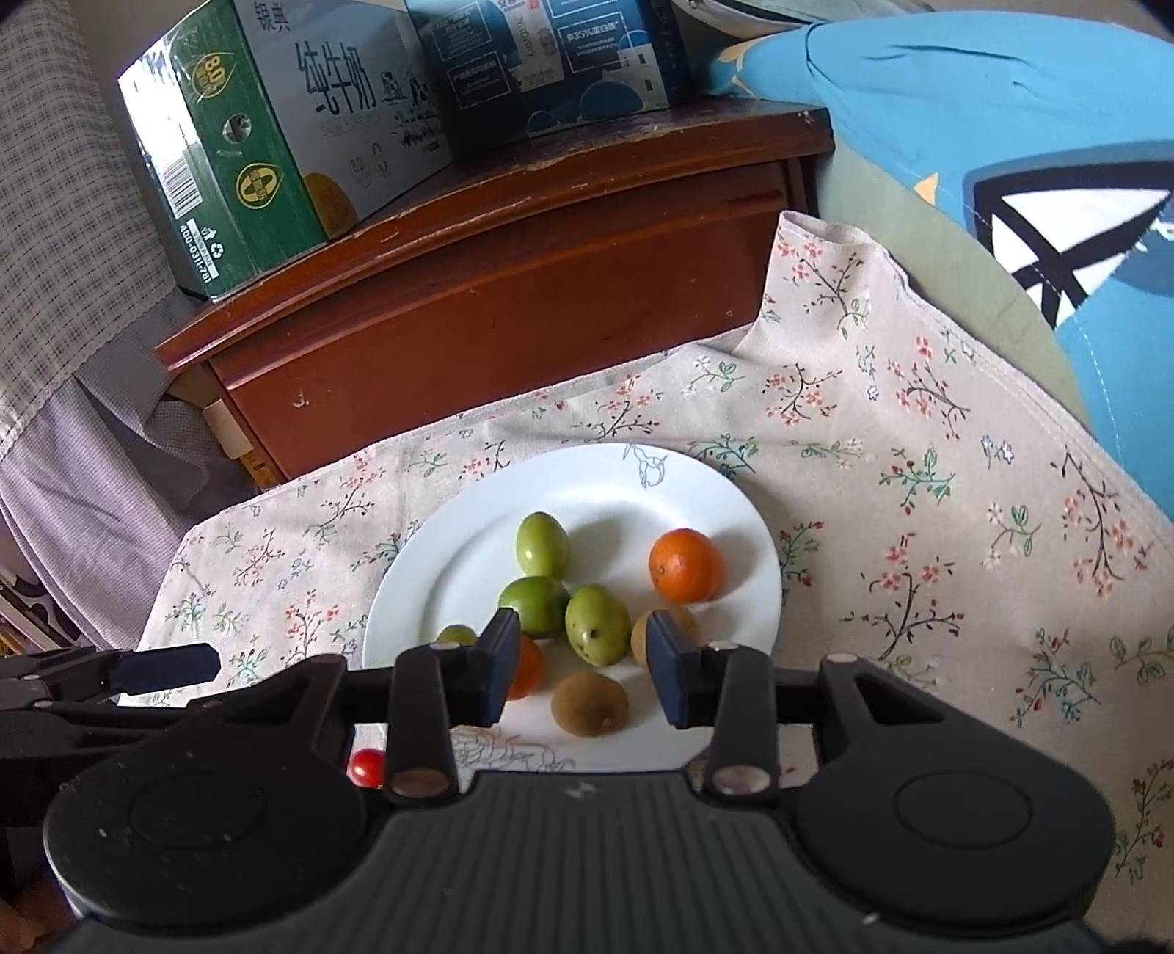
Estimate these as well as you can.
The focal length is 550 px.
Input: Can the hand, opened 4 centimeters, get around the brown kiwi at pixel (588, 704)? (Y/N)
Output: Y
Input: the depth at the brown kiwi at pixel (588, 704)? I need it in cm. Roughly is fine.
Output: 19 centimeters
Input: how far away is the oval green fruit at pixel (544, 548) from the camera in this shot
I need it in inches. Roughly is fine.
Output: 10 inches
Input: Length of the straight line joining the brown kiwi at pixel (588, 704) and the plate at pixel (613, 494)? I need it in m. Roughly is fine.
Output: 0.13 meters
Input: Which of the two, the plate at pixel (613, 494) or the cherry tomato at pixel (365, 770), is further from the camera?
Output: the plate
